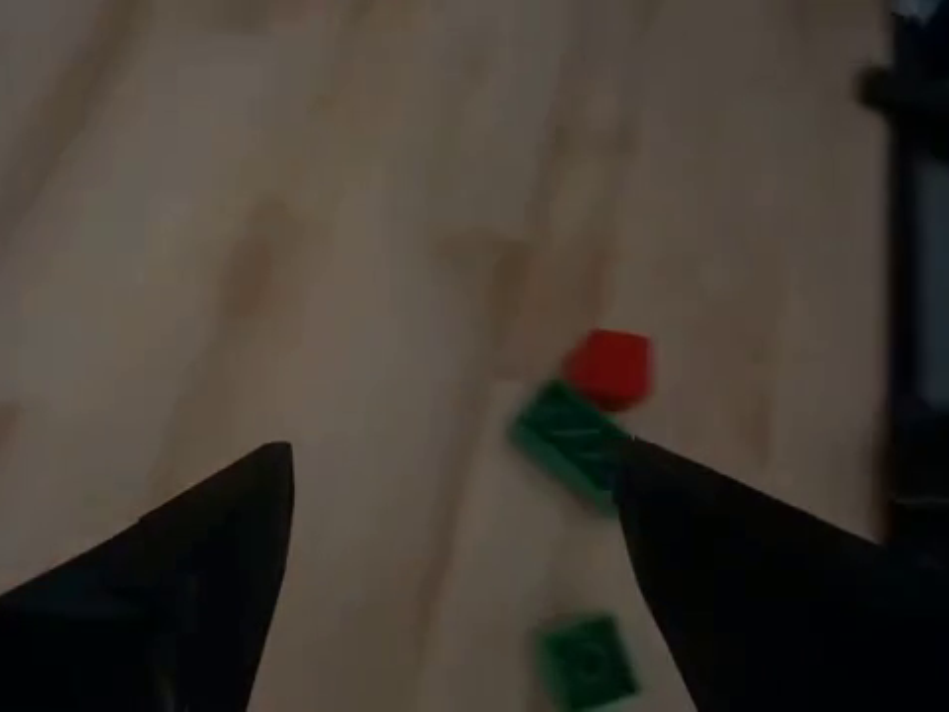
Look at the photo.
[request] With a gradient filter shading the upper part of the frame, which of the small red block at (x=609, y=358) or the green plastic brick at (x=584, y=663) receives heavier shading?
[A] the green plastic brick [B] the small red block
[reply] B
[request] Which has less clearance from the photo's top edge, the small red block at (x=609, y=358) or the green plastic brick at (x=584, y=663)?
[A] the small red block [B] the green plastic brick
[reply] A
